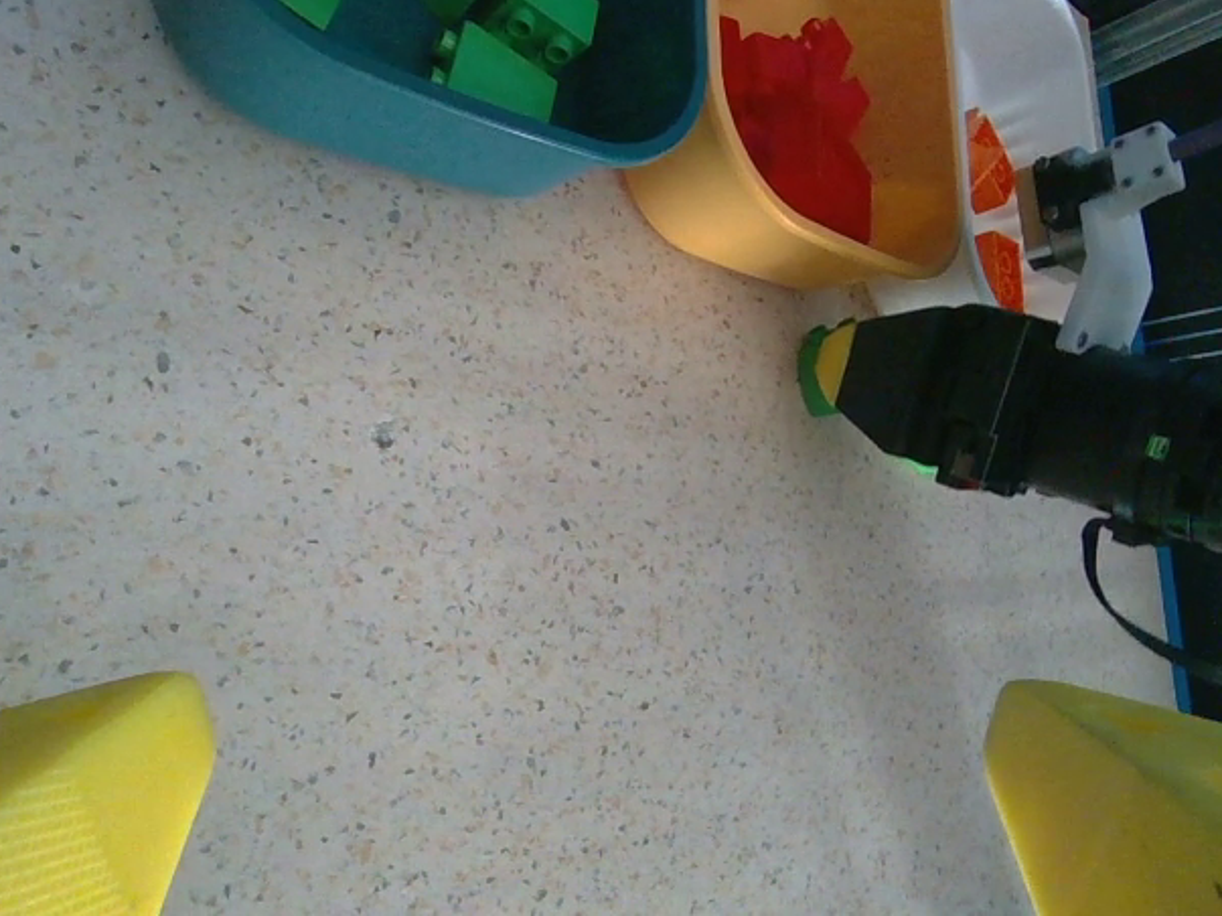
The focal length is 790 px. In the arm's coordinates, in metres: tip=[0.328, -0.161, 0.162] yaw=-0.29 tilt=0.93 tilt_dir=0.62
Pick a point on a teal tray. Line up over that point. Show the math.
Teal tray: at (343, 96)
Where the gripper would land: (240, 647)
Error right in the picture ≈ -0.003 m
Error up in the picture ≈ 0.135 m
Picture right, in the arm's axes = (cos(yaw), sin(yaw)) = (cos(-0.29), sin(-0.29)) = (0.958, -0.286)
Picture up, in the arm's axes = (-sin(yaw), cos(yaw)) = (0.286, 0.958)
Move = error right * picture right + error up * picture up = -0.003 * (0.958, -0.286) + 0.135 * (0.286, 0.958) = (0.036, 0.130) m
Target = tip + move = (0.328, -0.161) + (0.036, 0.130) = (0.364, -0.031) m
Length of the move = sqrt(0.036^2 + 0.130^2) = 0.135 m
Lined up already (within 0.02 m)? 0.135 >= 0.02, so no
